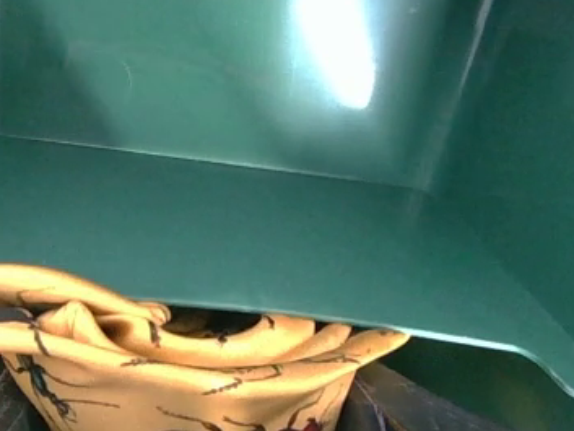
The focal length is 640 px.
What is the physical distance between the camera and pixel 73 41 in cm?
13.9

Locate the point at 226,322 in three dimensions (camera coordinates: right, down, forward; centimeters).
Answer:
(-1.0, 1.8, 10.4)

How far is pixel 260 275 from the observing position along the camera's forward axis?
0.369 ft

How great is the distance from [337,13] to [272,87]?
2.1cm

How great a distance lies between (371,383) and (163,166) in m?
0.075

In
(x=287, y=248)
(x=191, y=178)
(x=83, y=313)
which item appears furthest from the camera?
(x=191, y=178)

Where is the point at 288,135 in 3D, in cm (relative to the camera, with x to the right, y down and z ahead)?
(0.0, -1.9, 15.7)

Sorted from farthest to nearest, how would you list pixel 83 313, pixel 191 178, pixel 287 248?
pixel 191 178 → pixel 287 248 → pixel 83 313

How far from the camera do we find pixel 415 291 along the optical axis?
0.390ft

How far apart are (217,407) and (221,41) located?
90 millimetres

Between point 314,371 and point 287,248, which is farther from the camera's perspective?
point 287,248

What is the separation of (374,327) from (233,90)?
6.9cm

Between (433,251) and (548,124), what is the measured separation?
0.106 feet

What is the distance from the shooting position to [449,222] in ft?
0.503

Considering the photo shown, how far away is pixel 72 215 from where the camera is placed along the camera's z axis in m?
0.117

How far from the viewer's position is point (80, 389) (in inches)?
3.17

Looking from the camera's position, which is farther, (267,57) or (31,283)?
(267,57)

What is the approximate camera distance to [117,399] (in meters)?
0.080

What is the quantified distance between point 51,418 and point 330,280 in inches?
2.10

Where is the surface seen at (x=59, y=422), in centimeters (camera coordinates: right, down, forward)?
(-3.2, 3.0, 8.7)

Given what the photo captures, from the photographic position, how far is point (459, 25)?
15.1 centimetres

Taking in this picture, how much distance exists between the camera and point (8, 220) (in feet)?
0.363

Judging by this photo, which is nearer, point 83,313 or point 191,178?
point 83,313
